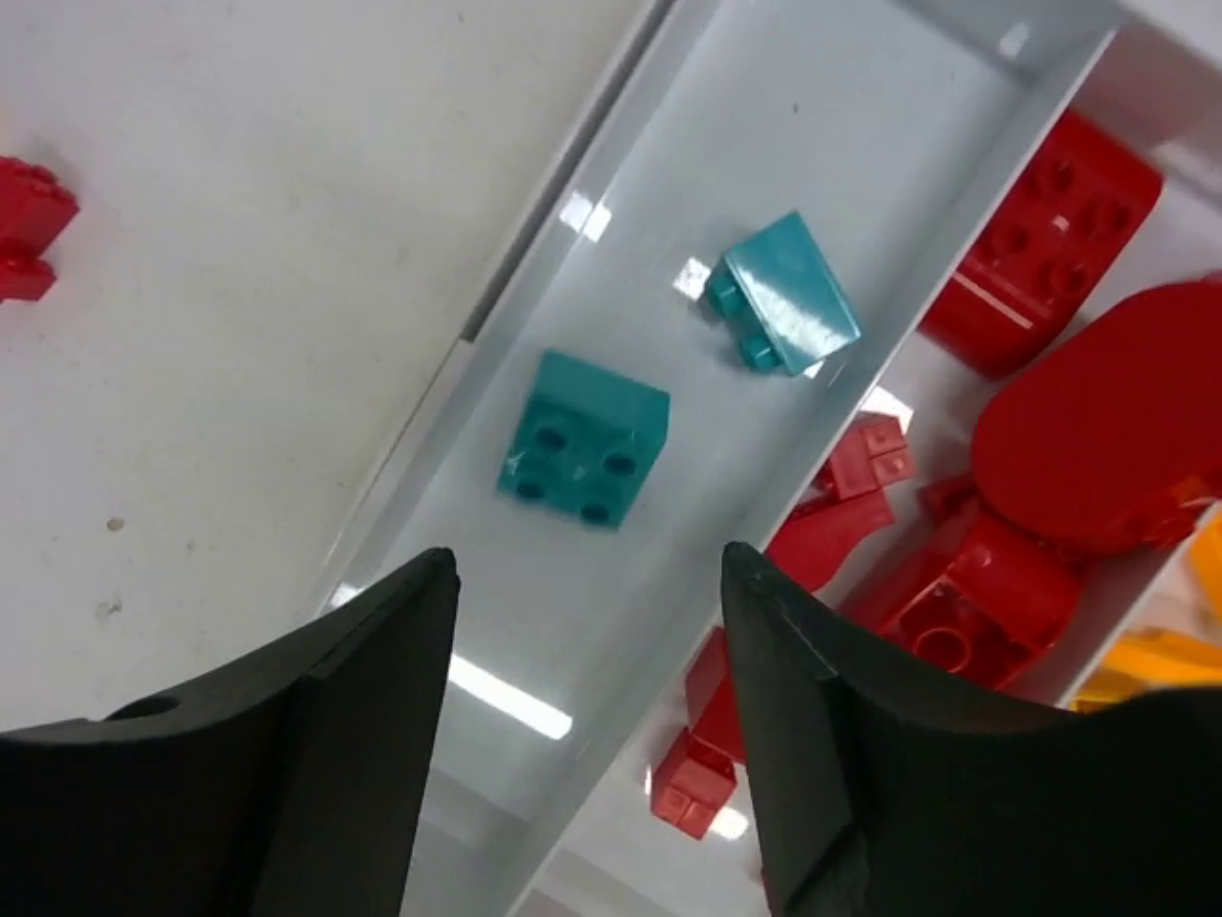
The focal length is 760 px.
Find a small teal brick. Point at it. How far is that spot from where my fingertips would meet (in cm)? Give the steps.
Where the fingertips would meet: pixel (588, 561), depth ≈ 14.9 cm
Small teal brick: pixel (592, 430), depth ≈ 17.0 cm
Forward = object depth - fingertip depth = 17.0 - 14.9 = 2.1 cm
Right of the fingertips ≈ 0.0 cm
Down from the fingertips ≈ -2.7 cm
Straight-line distance = sqrt(forward^2 + right^2 + down^2) = sqrt(2.1^2 + 0.0^2 + (-2.7)^2) = 3.4 cm
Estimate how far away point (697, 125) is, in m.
0.192
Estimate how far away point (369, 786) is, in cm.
9.8
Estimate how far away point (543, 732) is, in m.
0.218
